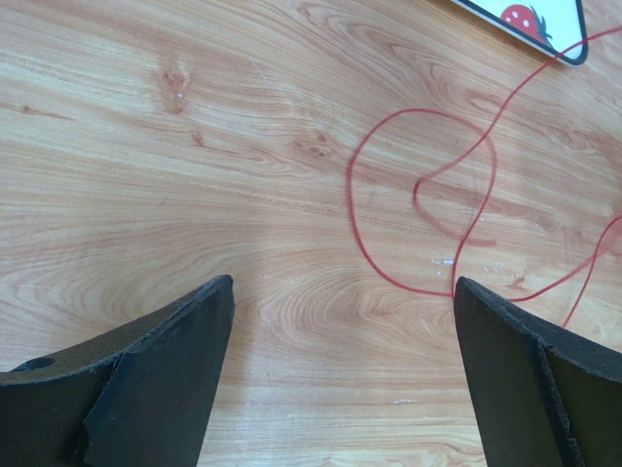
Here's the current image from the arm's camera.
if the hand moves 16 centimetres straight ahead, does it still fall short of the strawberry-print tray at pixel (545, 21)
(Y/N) Y
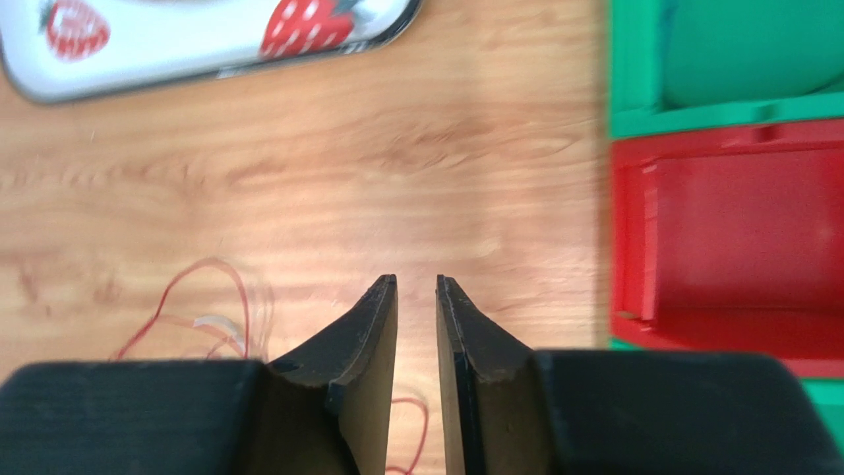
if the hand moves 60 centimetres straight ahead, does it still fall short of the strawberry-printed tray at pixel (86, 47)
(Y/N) N
